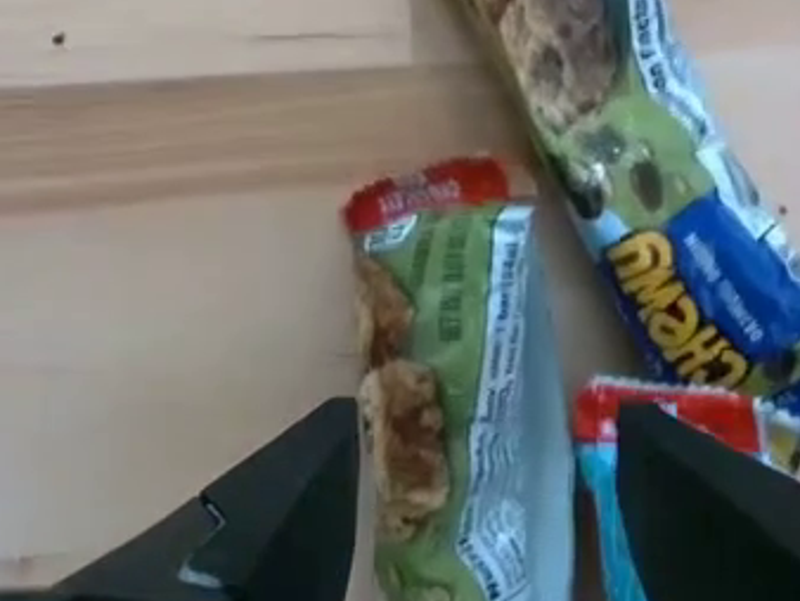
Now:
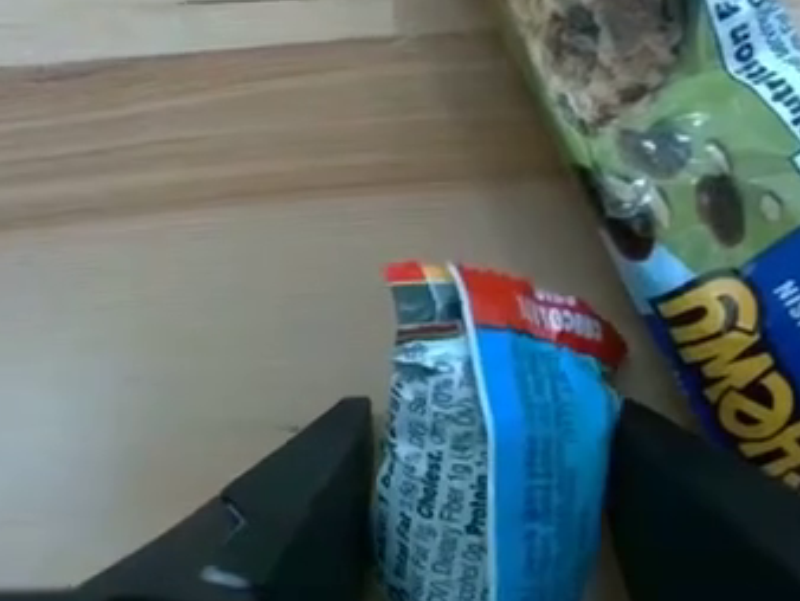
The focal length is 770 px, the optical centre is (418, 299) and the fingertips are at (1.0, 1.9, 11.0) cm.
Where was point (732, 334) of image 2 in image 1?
[656, 271]
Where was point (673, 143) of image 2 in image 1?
[614, 141]
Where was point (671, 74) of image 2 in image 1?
[610, 95]
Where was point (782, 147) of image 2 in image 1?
[686, 146]
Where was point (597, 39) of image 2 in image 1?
[562, 70]
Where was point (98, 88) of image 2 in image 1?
[190, 98]
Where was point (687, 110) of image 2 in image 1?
[622, 119]
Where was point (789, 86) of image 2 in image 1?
[688, 105]
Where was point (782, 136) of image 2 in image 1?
[686, 138]
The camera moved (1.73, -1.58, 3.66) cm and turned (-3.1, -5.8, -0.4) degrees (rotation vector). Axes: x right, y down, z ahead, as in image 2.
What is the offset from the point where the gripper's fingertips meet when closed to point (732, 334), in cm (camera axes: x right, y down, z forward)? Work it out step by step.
Match in image 1: (656, 271)
Lens distortion: small
Without the rotation = (656, 271) rotated by (3.1, 5.8, 0.4) degrees = (746, 229)
Shift in y = 229 - 334 = -105 px
Pixels from centre = 229 - 299 = -70 px
Depth = (focal length × move down - pixels from centre × move ahead) / shift = (770 × (-1.58) - (-70) × 3.66) / (-105) = (-1216.6 - (-256.2)) / (-105) = -960.4 / (-105) = 9.1 cm
Right of the camera = (x - centre x) × depth / focal length = (732 - 418) × 9.1 / 770 = 3.7 cm
Down from the camera = (y - centre y) × depth / focal length = (334 - 299) × 9.1 / 770 = 0.4 cm
Offset = (right, down, depth) - fingertips = (3.7, 0.4, 9.1) - (1.0, 1.9, 11.0) = (2.7, -1.5, -1.9) cm
Would the fingertips close on that exact spot? no
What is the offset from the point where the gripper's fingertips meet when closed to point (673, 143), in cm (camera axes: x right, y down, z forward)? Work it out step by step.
Match in image 1: (614, 141)
Lens distortion: small
Without the rotation = (614, 141) rotated by (3.1, 5.8, 0.4) degrees = (704, 93)
Shift in y = 93 - 143 = -50 px
Pixels from centre = 93 - 299 = -206 px
Depth = (focal length × move down - pixels from centre × move ahead) / shift = (770 × (-1.58) - (-206) × 3.66) / (-50) = (-1216.6 - (-753.96)) / (-50) = -462.64 / (-50) = 9.3 cm
Right of the camera = (x - centre x) × depth / focal length = (673 - 418) × 9.3 / 770 = 3.1 cm
Down from the camera = (y - centre y) × depth / focal length = (143 - 299) × 9.3 / 770 = -1.9 cm
Offset = (right, down, depth) - fingertips = (3.1, -1.9, 9.3) - (1.0, 1.9, 11.0) = (2.1, -3.8, -1.7) cm
Would the fingertips close on that exact spot? no
